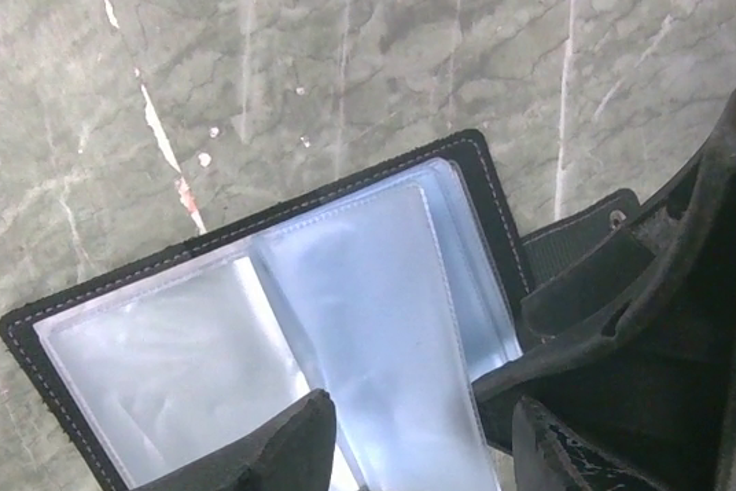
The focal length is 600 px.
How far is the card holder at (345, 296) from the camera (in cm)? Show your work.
Actual span ≈ 14.7 cm
Opposite edges: (94, 474), (516, 306)
Apparent span = √((516 - 94)² + (474 - 306)²) = 454 px
Depth = focal length × actual span / apparent span = 600 × 14.7 / 454 = 19.4 cm
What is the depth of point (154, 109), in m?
0.172
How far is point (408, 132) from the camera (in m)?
0.194
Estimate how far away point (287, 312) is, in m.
0.186
